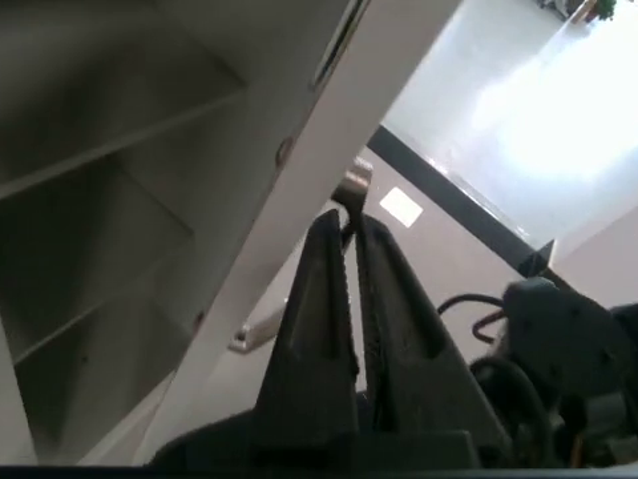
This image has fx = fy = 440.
- From where this photo was taken, how far away is point (604, 244) (m)?
- Approx. 1.341 m
- Distance to point (626, 270) exceeds distance to point (545, 357) by how much (m)?
- Approx. 1.098 m
- How far do you reckon point (589, 349) is from point (572, 335) (m)?
- Approx. 0.010 m
- Camera distance of point (572, 335) (m)?
- Approx. 0.228 m
- What depth would a depth sensor at the camera report for point (570, 312) (m)?
- Approx. 0.234 m
